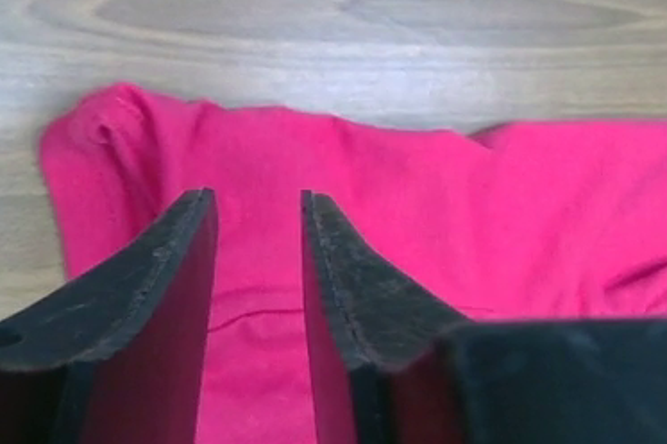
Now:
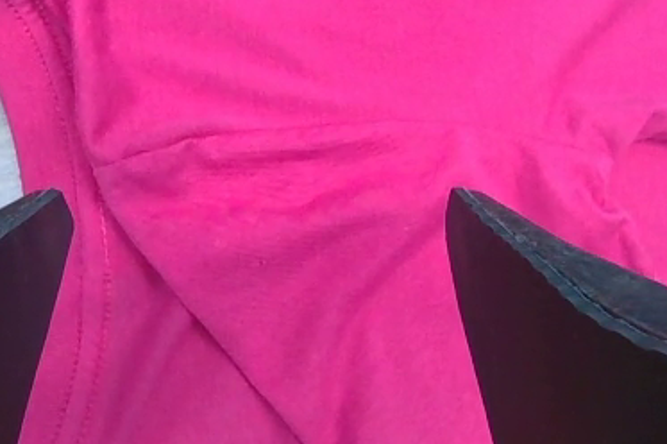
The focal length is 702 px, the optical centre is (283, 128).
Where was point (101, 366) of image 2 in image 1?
out of view
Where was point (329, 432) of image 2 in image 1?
out of view
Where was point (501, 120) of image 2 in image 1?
[518, 291]
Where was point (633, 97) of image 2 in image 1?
[638, 273]
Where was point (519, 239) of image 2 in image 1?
on the gripper
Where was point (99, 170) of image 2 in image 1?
hidden
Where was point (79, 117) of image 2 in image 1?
hidden
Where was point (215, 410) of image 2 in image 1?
out of view
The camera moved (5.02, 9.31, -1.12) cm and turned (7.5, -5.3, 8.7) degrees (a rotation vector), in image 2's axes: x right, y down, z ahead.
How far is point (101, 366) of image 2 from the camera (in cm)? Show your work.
In image 1: out of view, so can't triangulate
Depth by eye ~ 24.6 cm
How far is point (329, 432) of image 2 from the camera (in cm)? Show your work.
In image 1: out of view, so can't triangulate
Depth by eye ~ 25.6 cm
